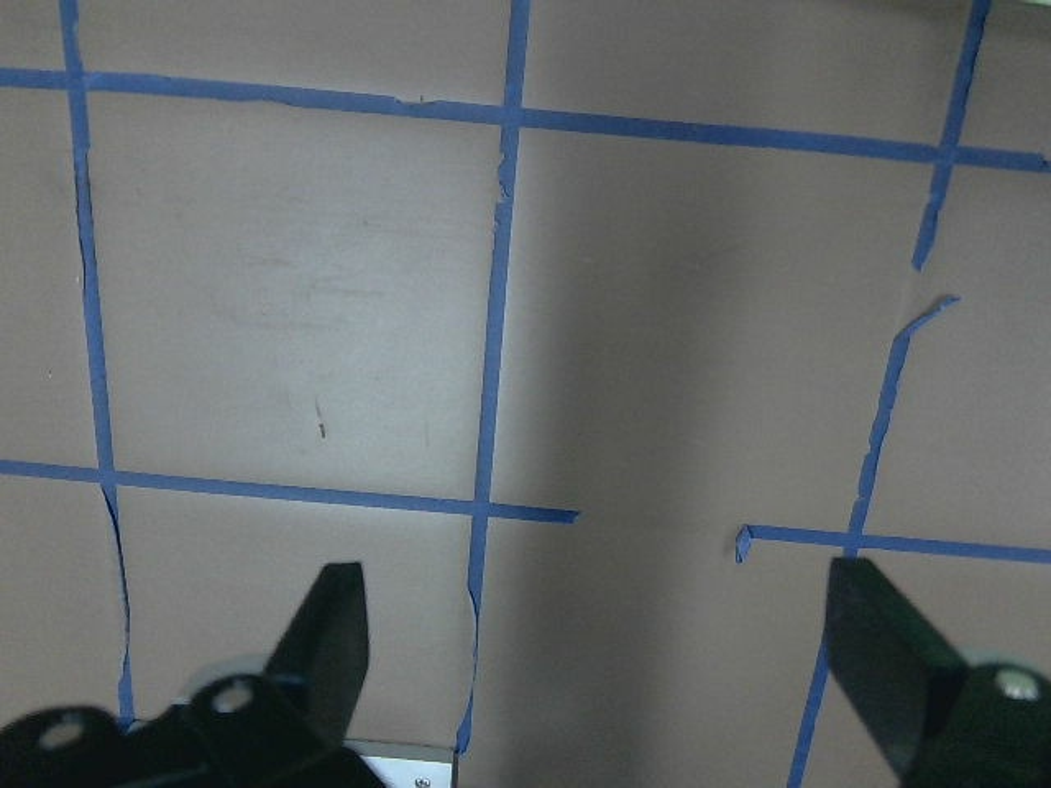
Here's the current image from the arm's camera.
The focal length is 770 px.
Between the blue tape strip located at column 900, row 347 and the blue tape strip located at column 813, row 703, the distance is 10 inches.
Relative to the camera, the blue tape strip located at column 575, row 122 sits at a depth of 16 inches.
